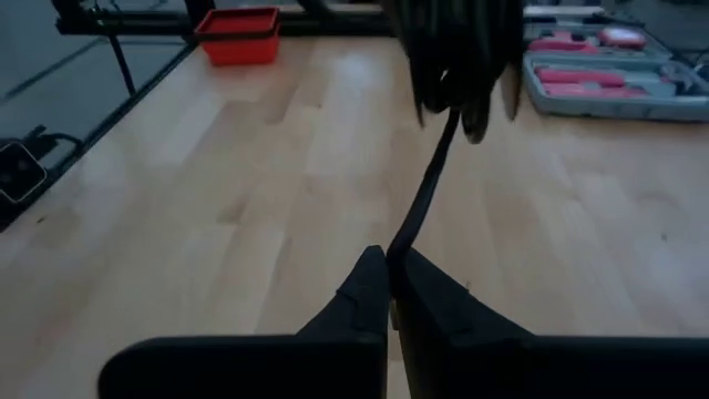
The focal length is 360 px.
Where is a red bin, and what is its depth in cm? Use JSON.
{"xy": [237, 32], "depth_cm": 51.0}
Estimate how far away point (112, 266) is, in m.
0.279
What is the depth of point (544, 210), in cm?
31.6
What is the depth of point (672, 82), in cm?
44.2
